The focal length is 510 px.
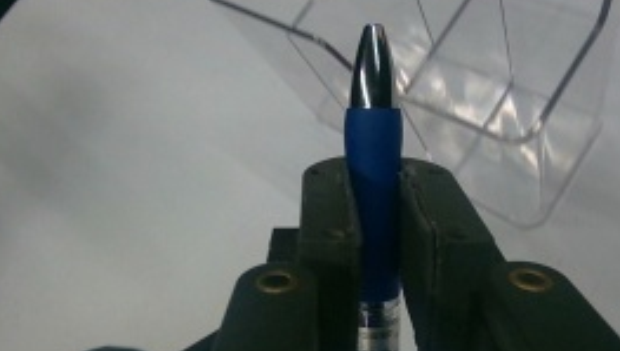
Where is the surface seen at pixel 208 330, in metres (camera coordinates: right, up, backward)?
(-0.049, -0.076, -0.251)

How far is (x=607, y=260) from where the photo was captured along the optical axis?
190 millimetres

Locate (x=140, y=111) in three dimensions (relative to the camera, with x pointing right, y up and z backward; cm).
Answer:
(-10.9, 4.1, -33.3)

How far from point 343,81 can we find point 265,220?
0.104 metres

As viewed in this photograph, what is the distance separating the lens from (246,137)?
0.943 ft

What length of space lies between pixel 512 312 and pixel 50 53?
42.1 cm

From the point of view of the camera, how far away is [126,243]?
0.969ft

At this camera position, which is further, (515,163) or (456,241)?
(515,163)

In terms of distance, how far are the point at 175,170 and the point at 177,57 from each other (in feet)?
0.272

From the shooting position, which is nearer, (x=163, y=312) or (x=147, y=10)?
(x=163, y=312)

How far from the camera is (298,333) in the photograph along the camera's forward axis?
61 millimetres

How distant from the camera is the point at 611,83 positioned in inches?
8.42

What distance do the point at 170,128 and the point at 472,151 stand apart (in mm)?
206

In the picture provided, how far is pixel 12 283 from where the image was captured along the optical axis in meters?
0.321

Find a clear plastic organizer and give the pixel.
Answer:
[548, 41]

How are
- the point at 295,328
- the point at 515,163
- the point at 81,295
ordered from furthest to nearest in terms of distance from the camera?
the point at 81,295 → the point at 515,163 → the point at 295,328

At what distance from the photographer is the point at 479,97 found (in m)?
0.232

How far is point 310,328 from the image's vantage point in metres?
0.062

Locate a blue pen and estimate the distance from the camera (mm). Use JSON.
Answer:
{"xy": [371, 142], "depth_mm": 97}

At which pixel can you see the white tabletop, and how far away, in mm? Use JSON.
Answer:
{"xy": [100, 161], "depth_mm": 330}
